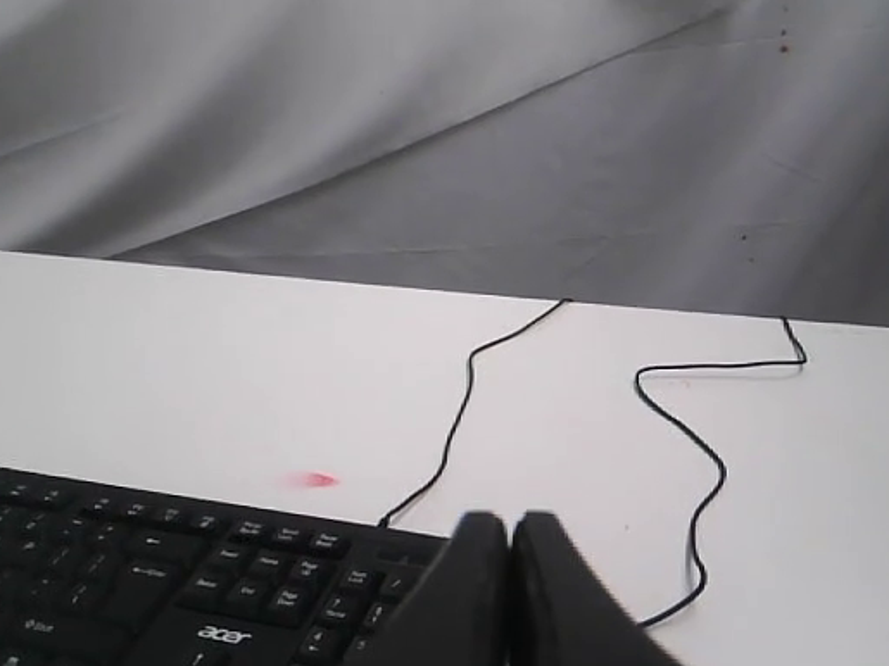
The gripper tips — how far from the key at column 144, row 585 in cm? Digits only.
28.9
fingers to the keyboard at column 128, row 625 how far
Give it in cm. Digits only.
27.4
